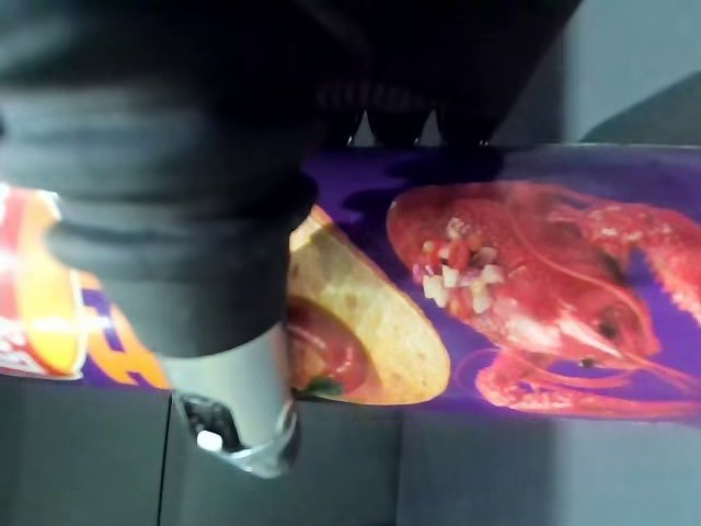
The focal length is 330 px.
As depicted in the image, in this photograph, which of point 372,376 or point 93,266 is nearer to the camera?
point 93,266

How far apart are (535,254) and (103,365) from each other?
0.361ft

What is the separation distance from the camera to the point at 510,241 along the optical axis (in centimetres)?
7.0

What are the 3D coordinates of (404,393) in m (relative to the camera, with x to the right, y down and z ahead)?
(0.015, 0.029, 0.082)

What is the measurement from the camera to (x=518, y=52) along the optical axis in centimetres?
6.5

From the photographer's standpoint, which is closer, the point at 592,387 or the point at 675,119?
the point at 592,387

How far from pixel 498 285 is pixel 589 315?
0.019 m

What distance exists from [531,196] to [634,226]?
21mm

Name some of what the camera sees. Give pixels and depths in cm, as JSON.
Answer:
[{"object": "chips tube", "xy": [526, 274], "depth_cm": 7.0}]

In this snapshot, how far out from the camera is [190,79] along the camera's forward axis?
0.136 ft

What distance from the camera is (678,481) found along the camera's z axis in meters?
0.098

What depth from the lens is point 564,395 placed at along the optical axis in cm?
7.6

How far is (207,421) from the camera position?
7.1 cm

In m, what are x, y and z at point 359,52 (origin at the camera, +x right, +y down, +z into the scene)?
(0.003, -0.038, 0.056)

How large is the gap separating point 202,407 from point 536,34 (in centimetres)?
9.9

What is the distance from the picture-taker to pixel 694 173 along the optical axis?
70 millimetres

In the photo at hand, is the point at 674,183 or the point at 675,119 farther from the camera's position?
the point at 675,119

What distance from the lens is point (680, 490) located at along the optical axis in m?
0.098
